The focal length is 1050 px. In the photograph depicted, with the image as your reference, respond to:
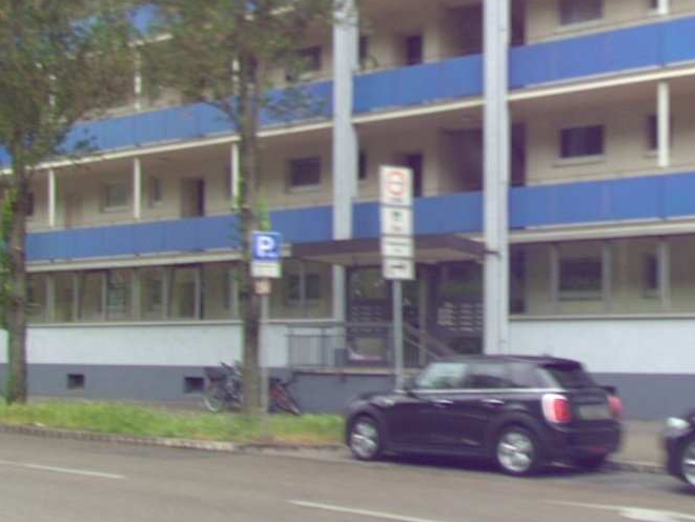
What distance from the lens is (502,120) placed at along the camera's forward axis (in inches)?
783

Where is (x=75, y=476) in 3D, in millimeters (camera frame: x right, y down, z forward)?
(-3117, 2450, 12733)

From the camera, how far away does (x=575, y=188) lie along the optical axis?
62.1 ft

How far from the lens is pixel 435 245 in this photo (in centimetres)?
1878

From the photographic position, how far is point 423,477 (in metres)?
12.2

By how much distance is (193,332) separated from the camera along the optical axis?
25.3 metres

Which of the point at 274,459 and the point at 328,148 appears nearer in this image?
the point at 274,459

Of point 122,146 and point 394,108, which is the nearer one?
point 394,108

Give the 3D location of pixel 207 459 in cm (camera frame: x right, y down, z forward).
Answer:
(-194, 275, 1528)

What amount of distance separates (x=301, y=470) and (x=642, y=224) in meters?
8.13

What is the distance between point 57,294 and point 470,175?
1335 centimetres

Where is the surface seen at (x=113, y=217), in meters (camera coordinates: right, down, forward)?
(-6.20, -1.12, 29.77)

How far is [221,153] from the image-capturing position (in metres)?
25.9

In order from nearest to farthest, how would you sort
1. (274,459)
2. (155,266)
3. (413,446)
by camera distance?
(413,446) < (274,459) < (155,266)

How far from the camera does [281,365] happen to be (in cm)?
2338

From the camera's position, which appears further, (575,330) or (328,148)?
(328,148)

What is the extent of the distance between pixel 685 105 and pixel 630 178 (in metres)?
1.66

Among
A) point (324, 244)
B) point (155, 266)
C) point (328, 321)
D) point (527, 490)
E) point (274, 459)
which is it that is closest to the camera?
point (527, 490)

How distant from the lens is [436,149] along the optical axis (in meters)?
22.7

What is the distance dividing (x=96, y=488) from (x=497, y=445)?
447 centimetres

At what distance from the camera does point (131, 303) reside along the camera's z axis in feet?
94.8

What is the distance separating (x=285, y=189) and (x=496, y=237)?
24.1 ft

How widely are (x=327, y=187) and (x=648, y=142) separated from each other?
7.97m
